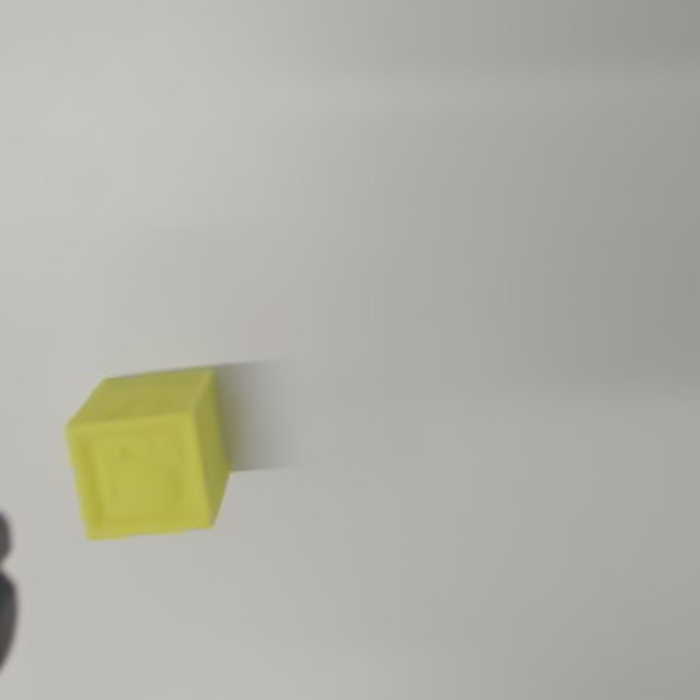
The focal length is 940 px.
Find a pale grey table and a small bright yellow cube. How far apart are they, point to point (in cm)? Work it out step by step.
Pale grey table: at (525, 123), depth ≈ 41.5 cm
Small bright yellow cube: at (151, 451), depth ≈ 40.4 cm
Difference in the image plane ≈ 21.5 cm
Depth difference = 41.5 - 40.4 = 1.1 cm
Straight-line distance = √(difference in the image plane² + depth difference²) = √(21.5² + 1.1²) = 21.5 cm
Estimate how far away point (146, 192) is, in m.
0.42
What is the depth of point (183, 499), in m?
0.41
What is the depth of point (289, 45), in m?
0.41
